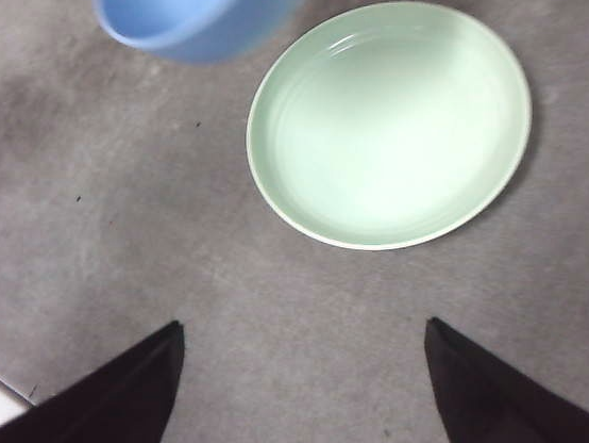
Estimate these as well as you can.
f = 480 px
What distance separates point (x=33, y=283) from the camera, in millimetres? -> 404 millimetres.
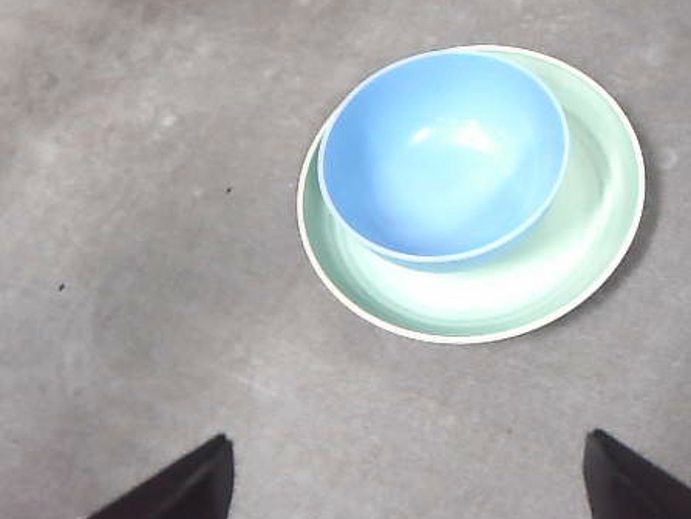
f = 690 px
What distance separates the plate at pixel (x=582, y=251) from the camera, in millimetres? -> 387 millimetres.
